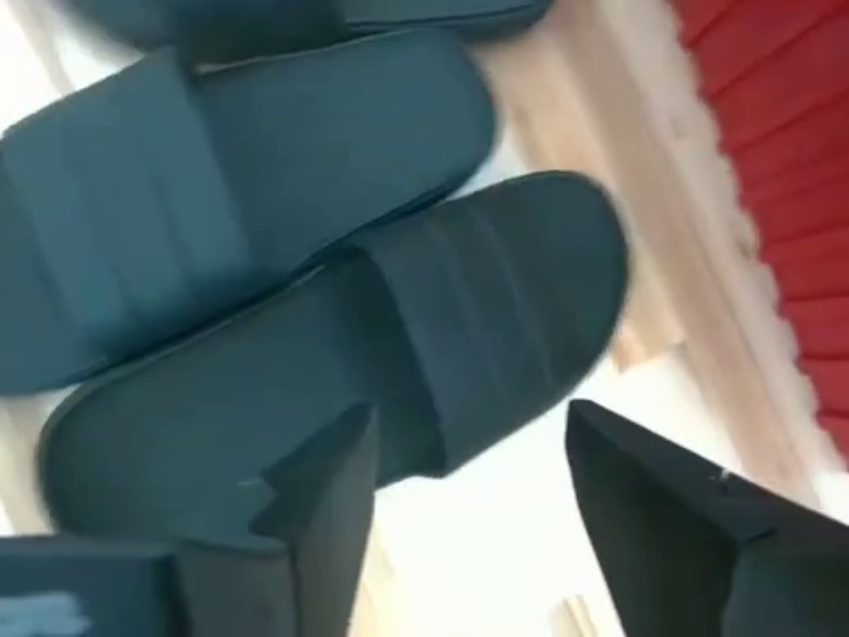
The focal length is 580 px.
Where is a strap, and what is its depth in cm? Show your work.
Pixel: (117, 179)
Edges: (83, 91), (180, 330)
Size in the image = sqrt((180 - 83)**2 + (330 - 91)**2) = 258 px
Physical size ~ 9.1 cm
Depth = focal length * physical size / size in the image = 580 * 9.1 / 258 = 20.5 cm
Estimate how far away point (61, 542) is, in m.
0.036
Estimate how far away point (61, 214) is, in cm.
18.8
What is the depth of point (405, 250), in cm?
22.2
